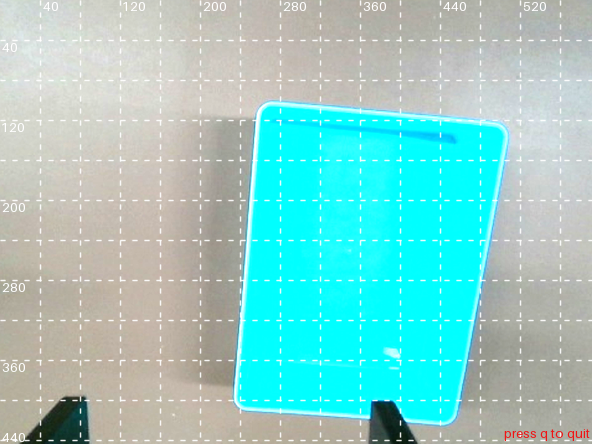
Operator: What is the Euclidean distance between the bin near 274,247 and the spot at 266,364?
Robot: Around 5.9 inches, point to point.
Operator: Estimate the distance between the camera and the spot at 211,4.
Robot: Somewhere near 20.9 inches.
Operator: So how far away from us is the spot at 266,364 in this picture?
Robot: Around 23.5 inches.
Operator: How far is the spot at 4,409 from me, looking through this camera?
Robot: The spot at 4,409 sits about 23.4 inches away.
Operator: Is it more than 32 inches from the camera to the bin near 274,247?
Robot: Nope
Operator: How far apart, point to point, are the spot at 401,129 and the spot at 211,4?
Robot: The distance is about 10.0 inches.
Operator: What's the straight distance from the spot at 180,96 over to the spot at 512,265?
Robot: roughly 17.6 inches
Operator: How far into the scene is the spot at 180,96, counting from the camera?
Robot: The spot at 180,96 sits about 21.4 inches away.
